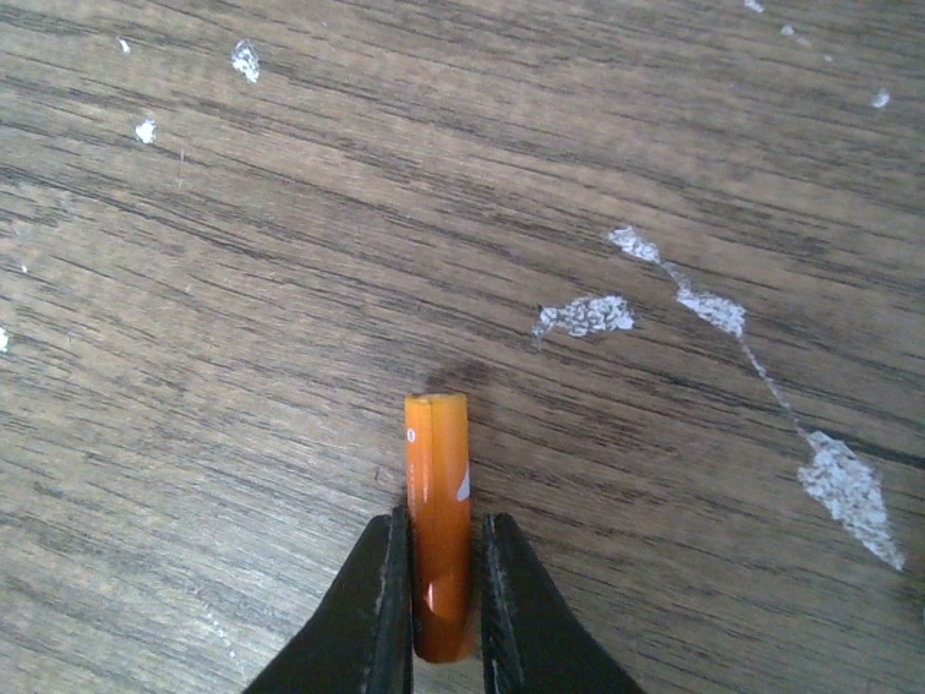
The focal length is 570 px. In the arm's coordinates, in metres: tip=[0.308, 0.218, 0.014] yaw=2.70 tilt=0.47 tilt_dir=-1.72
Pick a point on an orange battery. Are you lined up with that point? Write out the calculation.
Orange battery: pixel (435, 418)
Spot straight below the gripper: (469, 550)
Offset right in the picture ~ -0.004 m
Offset up in the picture ~ 0.022 m
Picture right, in the arm's axes = (cos(yaw), sin(yaw)) = (cos(2.70), sin(2.70)) = (-0.904, 0.427)
Picture up, in the arm's axes = (-sin(yaw), cos(yaw)) = (-0.427, -0.904)
Move = offset right * picture right + offset up * picture up = -0.004 * (-0.904, 0.427) + 0.022 * (-0.427, -0.904) = (-0.006, -0.022) m
New position = tip + move = (0.308, 0.218) + (-0.006, -0.022) = (0.302, 0.196) m
Length of the move = sqrt((-0.006)**2 + (-0.022)**2) = 0.023 m
Lined up (within 0.02 m)? 0.023 >= 0.02, so no
